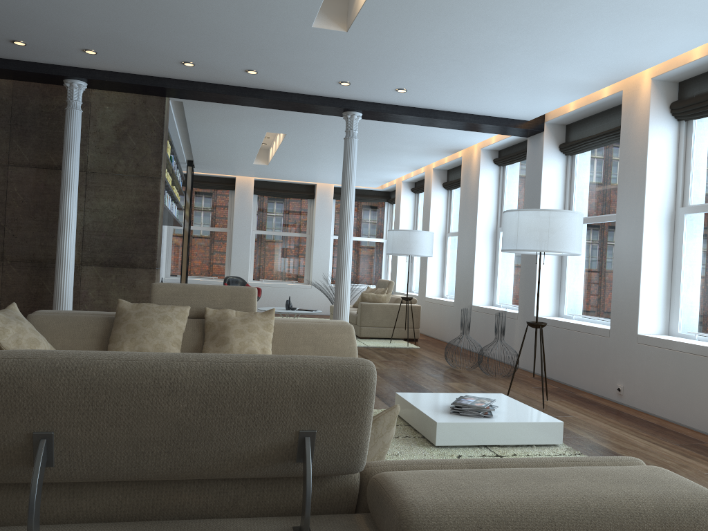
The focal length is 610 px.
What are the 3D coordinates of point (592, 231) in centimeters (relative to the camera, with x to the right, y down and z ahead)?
(267, -38, 687)

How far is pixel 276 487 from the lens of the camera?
1.33m

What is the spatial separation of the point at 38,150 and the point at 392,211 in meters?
9.26

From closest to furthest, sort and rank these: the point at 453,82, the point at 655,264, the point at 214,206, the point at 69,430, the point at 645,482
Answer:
the point at 69,430
the point at 645,482
the point at 655,264
the point at 453,82
the point at 214,206

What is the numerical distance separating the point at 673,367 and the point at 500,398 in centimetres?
158

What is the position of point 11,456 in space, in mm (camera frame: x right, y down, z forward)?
(-644, 359, 1152)

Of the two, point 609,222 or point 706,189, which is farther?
point 609,222

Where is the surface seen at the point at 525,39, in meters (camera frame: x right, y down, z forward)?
(1.34, -1.77, 4.80)

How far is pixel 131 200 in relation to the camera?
6707 millimetres

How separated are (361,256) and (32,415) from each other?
532 inches

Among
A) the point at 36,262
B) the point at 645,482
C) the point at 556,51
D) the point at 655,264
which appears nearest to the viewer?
the point at 645,482

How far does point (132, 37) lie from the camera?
5247 millimetres

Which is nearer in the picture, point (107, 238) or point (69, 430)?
point (69, 430)

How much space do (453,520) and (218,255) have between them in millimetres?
13140

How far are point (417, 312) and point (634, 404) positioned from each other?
459 cm

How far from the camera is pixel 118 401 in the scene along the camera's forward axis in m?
1.17

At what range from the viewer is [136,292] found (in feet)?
22.1

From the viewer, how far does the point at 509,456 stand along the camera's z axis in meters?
3.80

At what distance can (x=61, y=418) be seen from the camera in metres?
1.15

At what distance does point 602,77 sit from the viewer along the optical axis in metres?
5.59

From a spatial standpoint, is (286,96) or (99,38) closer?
(99,38)

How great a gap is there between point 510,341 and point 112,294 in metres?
4.84

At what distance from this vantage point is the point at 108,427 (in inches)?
46.2
